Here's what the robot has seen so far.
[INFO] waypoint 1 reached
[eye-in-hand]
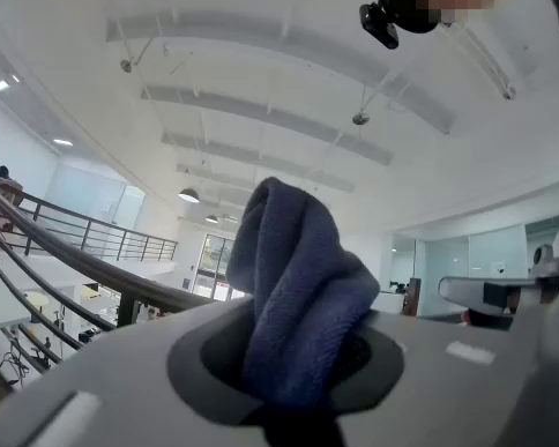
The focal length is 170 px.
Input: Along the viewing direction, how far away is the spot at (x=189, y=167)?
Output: It's about 4.47 m away.
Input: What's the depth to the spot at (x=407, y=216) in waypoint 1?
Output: About 2.36 m from the camera.
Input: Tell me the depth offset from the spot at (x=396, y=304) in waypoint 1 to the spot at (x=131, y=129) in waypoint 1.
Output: The gap is 0.46 m.
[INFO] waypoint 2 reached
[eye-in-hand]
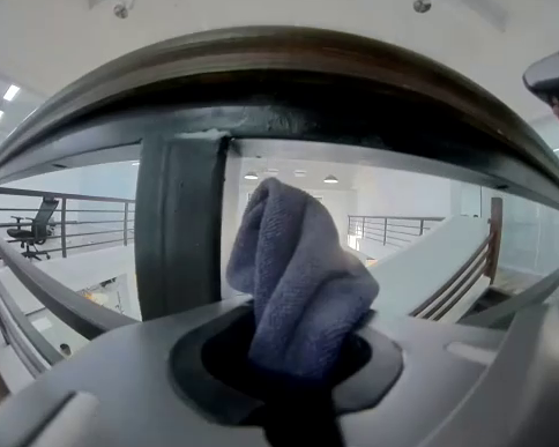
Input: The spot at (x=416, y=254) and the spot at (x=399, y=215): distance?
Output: They're about 2.57 m apart.
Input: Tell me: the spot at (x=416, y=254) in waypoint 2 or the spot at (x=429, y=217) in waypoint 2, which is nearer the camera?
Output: The spot at (x=416, y=254) in waypoint 2 is nearer the lens.
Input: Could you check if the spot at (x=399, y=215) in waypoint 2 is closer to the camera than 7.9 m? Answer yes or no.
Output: yes
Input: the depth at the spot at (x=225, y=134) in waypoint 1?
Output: Depth: 3.16 m.
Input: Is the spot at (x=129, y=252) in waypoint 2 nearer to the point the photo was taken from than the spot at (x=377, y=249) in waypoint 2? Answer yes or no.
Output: yes
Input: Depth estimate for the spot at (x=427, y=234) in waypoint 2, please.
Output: Maybe 1.34 m.
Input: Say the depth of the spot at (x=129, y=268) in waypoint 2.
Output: About 2.20 m.
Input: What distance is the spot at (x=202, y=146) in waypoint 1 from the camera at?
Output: Somewhere near 3.46 m.
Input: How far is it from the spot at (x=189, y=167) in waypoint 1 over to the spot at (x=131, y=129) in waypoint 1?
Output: It comes to 2.06 m.
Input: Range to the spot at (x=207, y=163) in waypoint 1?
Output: The spot at (x=207, y=163) in waypoint 1 sits about 4.15 m away.
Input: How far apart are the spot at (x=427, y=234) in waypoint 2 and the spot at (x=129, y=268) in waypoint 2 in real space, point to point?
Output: Around 3.86 m, point to point.
